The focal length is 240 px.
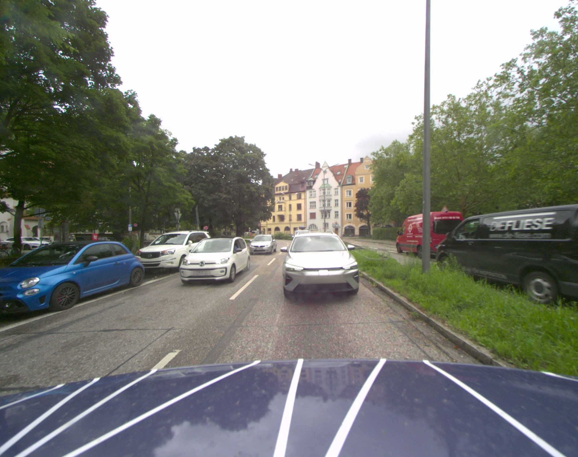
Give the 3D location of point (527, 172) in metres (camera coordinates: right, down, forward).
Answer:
(16.48, -3.82, 16.12)

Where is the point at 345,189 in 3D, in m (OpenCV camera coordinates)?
(17.27, -11.74, 73.72)

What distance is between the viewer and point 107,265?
679 centimetres

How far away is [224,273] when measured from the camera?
24.3 feet

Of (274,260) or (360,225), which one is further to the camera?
(360,225)

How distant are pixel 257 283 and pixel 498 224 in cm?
693

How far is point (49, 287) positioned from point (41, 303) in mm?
353

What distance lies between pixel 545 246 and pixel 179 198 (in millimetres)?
19938

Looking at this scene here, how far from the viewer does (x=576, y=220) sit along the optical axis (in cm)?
396

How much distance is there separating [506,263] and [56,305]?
32.0ft

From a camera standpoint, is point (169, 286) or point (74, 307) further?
point (169, 286)

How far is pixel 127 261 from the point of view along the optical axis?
762 cm

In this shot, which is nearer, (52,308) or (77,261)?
(52,308)

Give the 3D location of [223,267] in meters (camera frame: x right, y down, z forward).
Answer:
(-2.04, 1.23, 7.73)

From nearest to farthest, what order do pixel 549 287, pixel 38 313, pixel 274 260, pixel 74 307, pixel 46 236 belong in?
pixel 549 287 → pixel 38 313 → pixel 74 307 → pixel 274 260 → pixel 46 236

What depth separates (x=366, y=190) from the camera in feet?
208

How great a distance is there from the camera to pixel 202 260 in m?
7.75

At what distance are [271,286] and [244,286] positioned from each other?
865 mm

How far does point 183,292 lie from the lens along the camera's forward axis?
7299 millimetres

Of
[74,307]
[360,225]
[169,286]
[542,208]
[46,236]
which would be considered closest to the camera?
[74,307]

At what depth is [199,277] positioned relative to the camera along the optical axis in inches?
288

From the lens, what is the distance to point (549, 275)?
13.8 ft

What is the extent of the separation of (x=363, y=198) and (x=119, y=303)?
6025 centimetres
